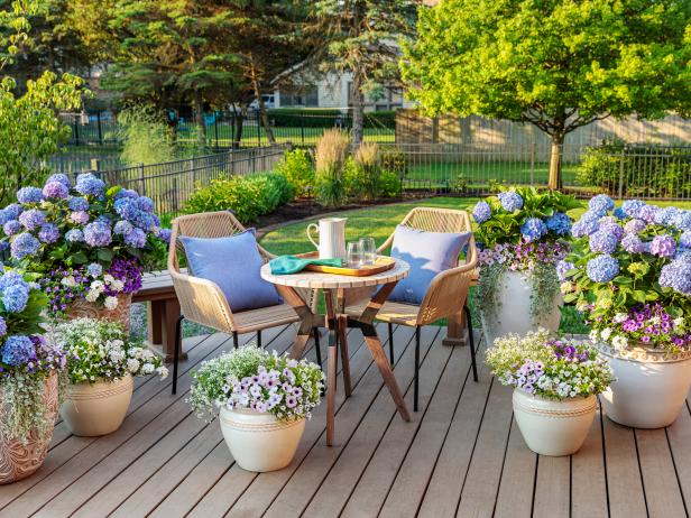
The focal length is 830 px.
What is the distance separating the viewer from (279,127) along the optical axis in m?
35.7

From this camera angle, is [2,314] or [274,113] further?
[274,113]

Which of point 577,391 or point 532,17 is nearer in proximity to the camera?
point 577,391

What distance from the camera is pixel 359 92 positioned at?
69.8ft

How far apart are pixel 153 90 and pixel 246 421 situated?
2226cm

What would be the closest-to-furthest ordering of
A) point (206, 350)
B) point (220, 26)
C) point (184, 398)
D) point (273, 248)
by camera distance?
point (184, 398), point (206, 350), point (273, 248), point (220, 26)

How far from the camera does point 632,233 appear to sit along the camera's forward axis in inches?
167

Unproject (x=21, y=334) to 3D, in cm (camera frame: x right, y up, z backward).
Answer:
(-148, -35, -381)

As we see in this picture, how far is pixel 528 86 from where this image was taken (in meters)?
15.0

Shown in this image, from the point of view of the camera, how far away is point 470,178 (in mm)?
18000

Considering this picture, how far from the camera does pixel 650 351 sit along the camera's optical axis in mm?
4305

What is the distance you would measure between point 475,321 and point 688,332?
2777 mm

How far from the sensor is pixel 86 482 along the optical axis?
12.7 feet

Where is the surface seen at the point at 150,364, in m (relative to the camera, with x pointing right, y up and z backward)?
(-1.03, -0.56, -4.43)

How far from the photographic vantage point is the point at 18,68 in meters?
31.4

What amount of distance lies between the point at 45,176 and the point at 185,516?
14.0ft

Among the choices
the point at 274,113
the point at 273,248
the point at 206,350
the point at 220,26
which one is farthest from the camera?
the point at 274,113

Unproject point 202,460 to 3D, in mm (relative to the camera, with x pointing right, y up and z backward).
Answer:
(-707, -996, -4121)

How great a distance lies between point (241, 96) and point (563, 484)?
2304cm

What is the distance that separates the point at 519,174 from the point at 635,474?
1619cm

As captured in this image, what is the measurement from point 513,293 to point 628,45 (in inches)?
423

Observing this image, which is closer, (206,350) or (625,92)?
(206,350)

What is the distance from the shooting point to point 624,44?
14.7 meters
